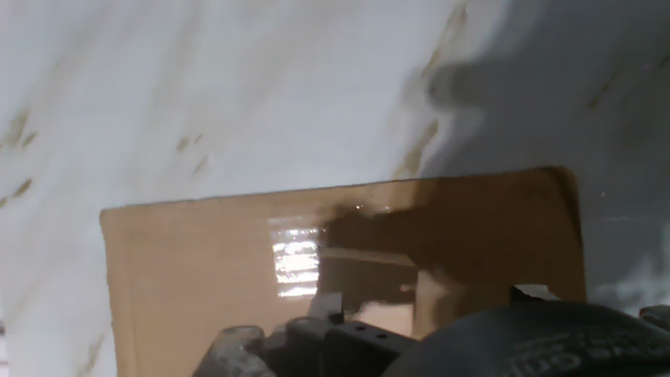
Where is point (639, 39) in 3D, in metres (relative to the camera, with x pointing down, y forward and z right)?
(-0.087, 0.272, 0.171)

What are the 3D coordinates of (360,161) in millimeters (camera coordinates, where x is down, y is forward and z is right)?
(-18, 277, 11)

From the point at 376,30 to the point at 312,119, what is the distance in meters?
0.063

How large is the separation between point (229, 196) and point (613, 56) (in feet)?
0.775

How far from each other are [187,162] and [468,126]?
165 mm

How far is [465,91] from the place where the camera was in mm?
275

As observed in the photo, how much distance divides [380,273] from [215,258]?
3.82 inches

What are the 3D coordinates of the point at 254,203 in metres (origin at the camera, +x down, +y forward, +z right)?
(0.007, 0.278, -0.051)

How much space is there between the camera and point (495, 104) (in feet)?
0.901

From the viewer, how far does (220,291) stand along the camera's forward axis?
0.910ft

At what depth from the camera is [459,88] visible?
27.5 centimetres

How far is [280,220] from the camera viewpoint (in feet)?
0.907

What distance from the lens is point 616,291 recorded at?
10.76 inches

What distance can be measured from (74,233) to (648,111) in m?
0.341

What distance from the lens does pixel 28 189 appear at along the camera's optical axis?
28.2 cm

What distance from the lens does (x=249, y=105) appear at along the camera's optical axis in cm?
27.8

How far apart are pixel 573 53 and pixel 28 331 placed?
14.14 inches

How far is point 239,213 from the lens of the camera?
0.278 metres
